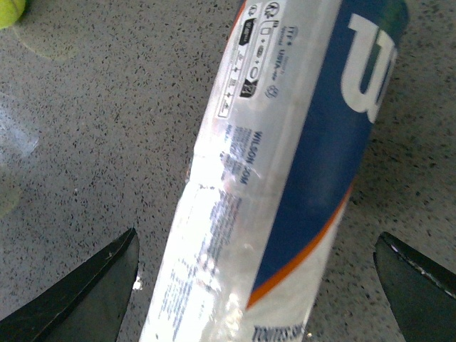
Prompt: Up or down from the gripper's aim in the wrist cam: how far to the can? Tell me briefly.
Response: A correction of 0.005m down.

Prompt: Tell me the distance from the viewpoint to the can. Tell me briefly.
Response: It's 0.099m away.

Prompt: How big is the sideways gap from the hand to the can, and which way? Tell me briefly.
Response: My estimate is 0.005m right.

